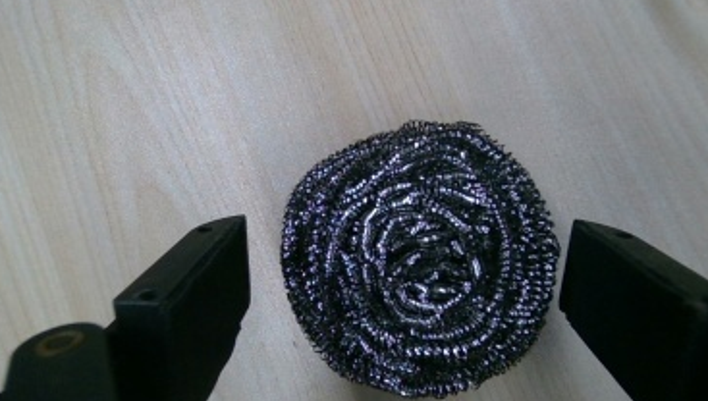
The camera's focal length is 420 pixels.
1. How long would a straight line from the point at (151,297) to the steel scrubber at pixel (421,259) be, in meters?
I'd say 0.05 meters.
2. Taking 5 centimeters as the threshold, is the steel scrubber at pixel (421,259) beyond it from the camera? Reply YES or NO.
YES.
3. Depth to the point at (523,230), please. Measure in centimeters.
Approximately 8 centimeters.
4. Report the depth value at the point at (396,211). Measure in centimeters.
Close to 8 centimeters.
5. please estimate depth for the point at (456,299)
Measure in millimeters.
It's 81 millimeters away.
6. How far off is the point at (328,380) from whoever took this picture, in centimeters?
12 centimeters or so.
